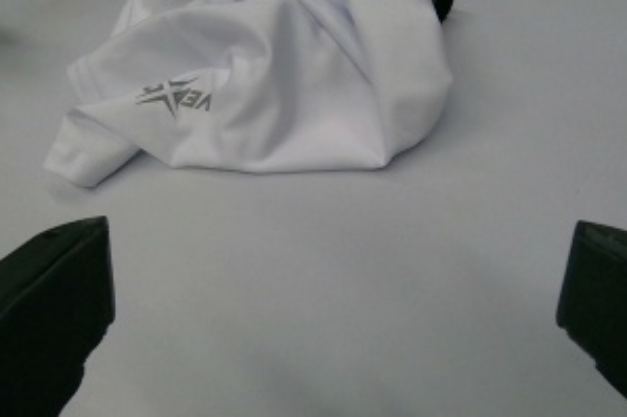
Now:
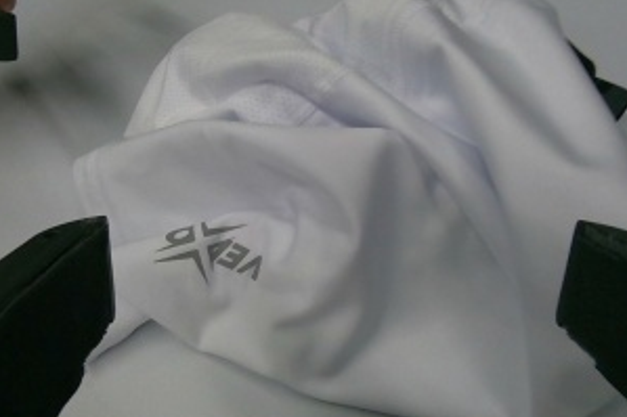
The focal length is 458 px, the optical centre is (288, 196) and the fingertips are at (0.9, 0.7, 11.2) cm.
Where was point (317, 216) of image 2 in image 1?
[245, 55]
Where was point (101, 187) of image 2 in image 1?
[91, 75]
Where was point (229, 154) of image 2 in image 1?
[184, 29]
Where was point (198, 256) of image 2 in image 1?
[167, 99]
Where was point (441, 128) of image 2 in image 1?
out of view
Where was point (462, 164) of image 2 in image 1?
[335, 13]
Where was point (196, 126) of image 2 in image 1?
[159, 15]
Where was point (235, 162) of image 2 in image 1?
[188, 35]
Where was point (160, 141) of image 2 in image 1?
[134, 31]
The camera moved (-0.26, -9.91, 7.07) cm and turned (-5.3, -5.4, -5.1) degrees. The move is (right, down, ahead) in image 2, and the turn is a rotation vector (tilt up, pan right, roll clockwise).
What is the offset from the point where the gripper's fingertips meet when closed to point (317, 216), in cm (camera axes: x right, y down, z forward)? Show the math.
Match in image 1: (245, 55)
Lens distortion: small
Without the rotation = (245, 55) rotated by (5.3, 5.4, 5.1) degrees = (303, 6)
Parallax in y = 6 - 216 = -210 px
Pixels from centre = 6 - 196 = -190 px
Depth = (focal length · move down - pixels from centre · move ahead) / parallax = (458 · (-9.91) - (-190) · 7.07) / (-210) = (-4538.78 - (-1343.3)) / (-210) = -3195.48 / (-210) = 15.2 cm
Right of the camera = (x - centre x) · depth / focal length = (317 - 288) · 15.2 / 458 = 1.0 cm
Down from the camera = (y - centre y) · depth / focal length = (216 - 196) · 15.2 / 458 = 0.7 cm
From the fingertips = (right, down, depth) - fingertips = (1.0, 0.7, 15.2) - (0.9, 0.7, 11.2) = (0.1, 0.0, 4.0) cm
Between the fingers? no
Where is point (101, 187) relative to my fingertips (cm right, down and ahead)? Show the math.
Match in image 1: (91, 75)
Lens distortion: small
Without the rotation = (91, 75) rotated by (5.3, 5.4, 5.1) degrees = (148, 18)
Parallax in y = 18 - 187 = -169 px
Pixels from centre = 18 - 196 = -178 px
Depth = (focal length · move down - pixels from centre · move ahead) / parallax = (458 · (-9.91) - (-178) · 7.07) / (-169) = (-4538.78 - (-1258.46)) / (-169) = -3280.32 / (-169) = 19.4 cm
Right of the camera = (x - centre x) · depth / focal length = (101 - 288) · 19.4 / 458 = -7.9 cm
Down from the camera = (y - centre y) · depth / focal length = (187 - 196) · 19.4 / 458 = -0.4 cm
From the fingertips = (right, down, depth) - fingertips = (-7.9, -0.4, 19.4) - (0.9, 0.7, 11.2) = (-8.8, -1.1, 8.2) cm
Between the fingers? no
